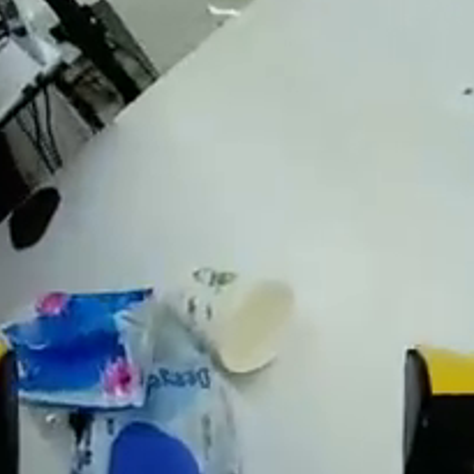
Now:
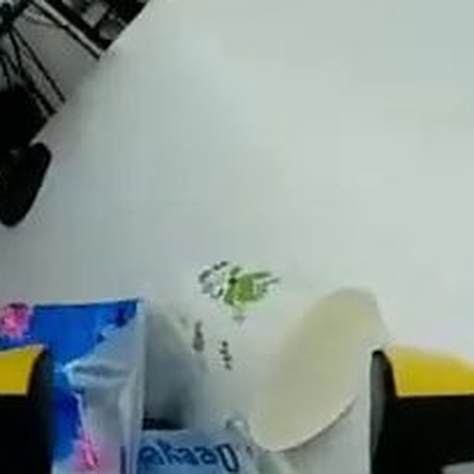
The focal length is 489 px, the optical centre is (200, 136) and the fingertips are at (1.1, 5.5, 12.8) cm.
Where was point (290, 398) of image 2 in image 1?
[245, 340]
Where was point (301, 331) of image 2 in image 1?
[248, 301]
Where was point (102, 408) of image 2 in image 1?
[132, 344]
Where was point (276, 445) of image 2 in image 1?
[235, 368]
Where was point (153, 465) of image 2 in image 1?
[154, 389]
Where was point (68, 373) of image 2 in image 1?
[115, 320]
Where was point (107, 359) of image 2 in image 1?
[134, 314]
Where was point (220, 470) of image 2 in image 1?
[198, 388]
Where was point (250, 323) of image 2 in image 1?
[223, 296]
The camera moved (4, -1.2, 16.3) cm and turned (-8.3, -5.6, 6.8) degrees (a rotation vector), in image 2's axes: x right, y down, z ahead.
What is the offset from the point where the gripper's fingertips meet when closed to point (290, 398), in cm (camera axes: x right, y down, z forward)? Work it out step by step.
Match in image 1: (245, 340)
Lens distortion: large, but it has little effect on this depth
Without the rotation = (245, 340) rotated by (8.3, 5.6, -6.8) degrees = (310, 254)
Disparity in y = 254 - 398 = -144 px
Pixels from centre = 254 - 136 = 118 px
Depth = (focal length · move down - pixels from centre · move ahead) / disparity = (489 · (-1.2) - 118 · 16.3) / (-144) = (-586.8 - 1923.4) / (-144) = -2510.2 / (-144) = 17.4 cm
Right of the camera ≈ 3.6 cm
Down from the camera ≈ 10.6 cm
Offset = (right, down, depth) - fingertips = (3.6, 10.6, 17.4) - (1.1, 5.5, 12.8) = (2.5, 5.1, 4.6) cm
Would closing now pinch that exact spot? no
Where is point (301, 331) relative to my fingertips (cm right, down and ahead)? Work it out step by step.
Match in image 1: (248, 301)
Lens distortion: large, but it has little effect on this depth
Without the rotation = (248, 301) rotated by (8.3, 5.6, -6.8) degrees = (309, 218)
Disparity in y = 218 - 331 = -113 px
Pixels from centre = 218 - 136 = 82 px
Depth = (focal length · move down - pixels from centre · move ahead) / disparity = (489 · (-1.2) - 82 · 16.3) / (-113) = (-586.8 - 1336.6) / (-113) = -1923.4 / (-113) = 17.0 cm
Right of the camera ≈ 3.8 cm
Down from the camera ≈ 7.4 cm
Offset = (right, down, depth) - fingertips = (3.8, 7.4, 17.0) - (1.1, 5.5, 12.8) = (2.7, 1.9, 4.2) cm
Would closing now pinch that exact spot? no
